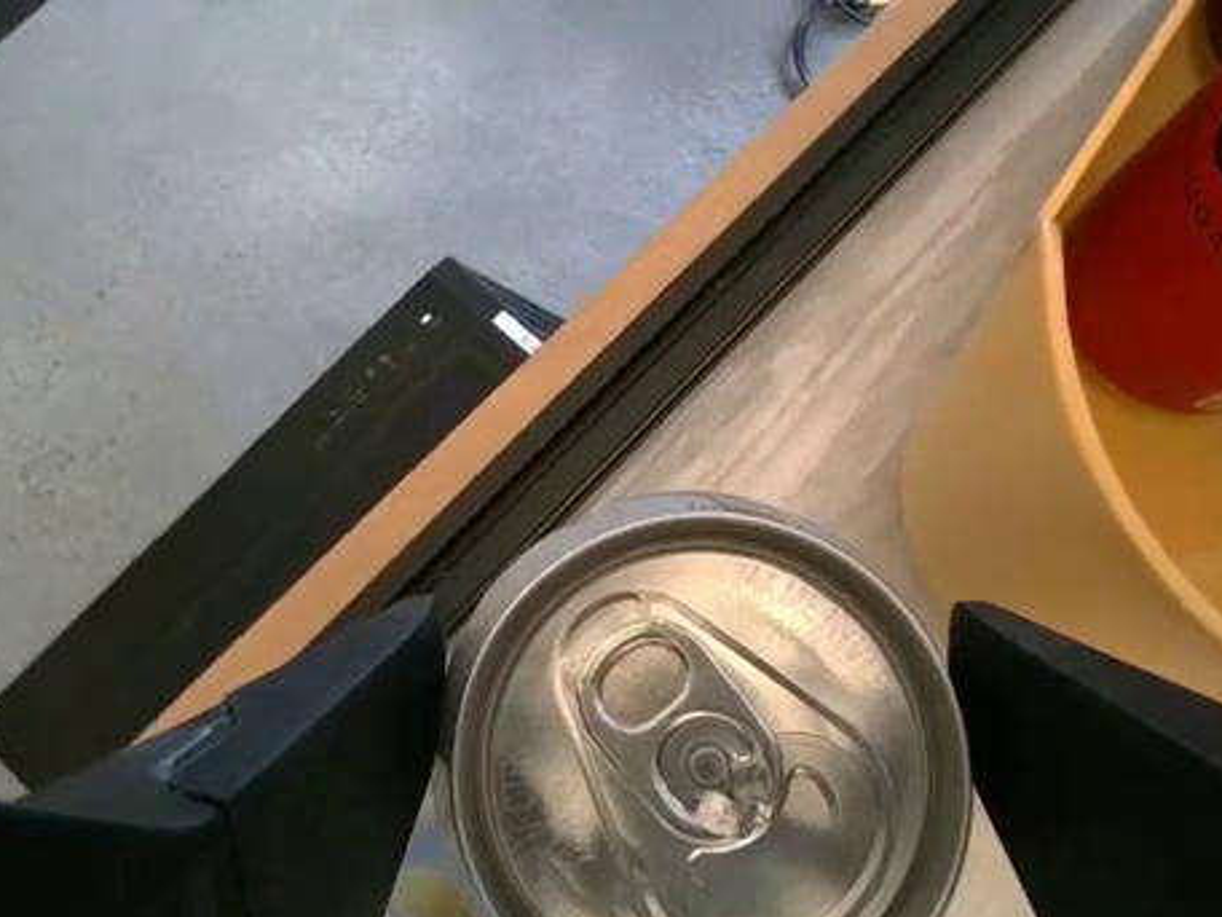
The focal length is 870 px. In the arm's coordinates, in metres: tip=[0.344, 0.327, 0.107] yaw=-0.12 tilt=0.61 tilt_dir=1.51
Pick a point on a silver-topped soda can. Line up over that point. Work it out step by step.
Silver-topped soda can: at (706, 730)
Going straight down, the gripper lands at: (672, 642)
Gap right in the image ≈ 0.003 m
Gap up in the image ≈ -0.011 m
Image right, in the arm's axes = (cos(yaw), sin(yaw)) = (cos(-0.12), sin(-0.12)) = (0.993, -0.120)
Image up, in the arm's axes = (-sin(yaw), cos(yaw)) = (0.120, 0.993)
Move = gap right * image right + gap up * image up = 0.003 * (0.993, -0.120) + (-0.011) * (0.120, 0.993) = (0.002, -0.011) m
Target = tip + move = (0.344, 0.327) + (0.002, -0.011) = (0.346, 0.316) m
Length of the move = sqrt(0.002^2 + (-0.011)^2) = 0.011 m
Already lined up (within 0.02 m)? 0.011 < 0.02, so yes
